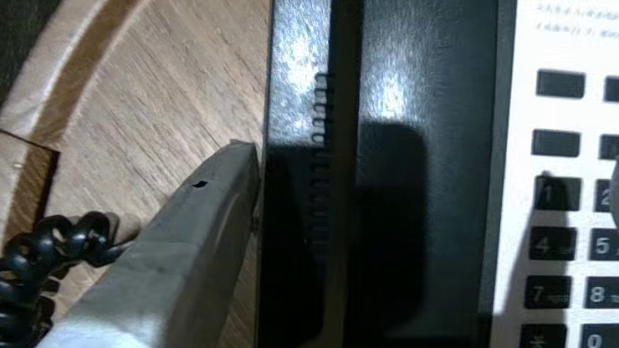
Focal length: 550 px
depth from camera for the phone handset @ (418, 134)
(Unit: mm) 118 mm
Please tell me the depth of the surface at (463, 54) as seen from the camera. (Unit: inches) 4.6 in
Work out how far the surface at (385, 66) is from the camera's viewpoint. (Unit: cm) 11.7 cm
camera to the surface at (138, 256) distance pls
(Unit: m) 0.110 m
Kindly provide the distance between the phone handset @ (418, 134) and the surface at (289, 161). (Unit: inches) 2.0 in
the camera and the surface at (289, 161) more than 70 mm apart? yep
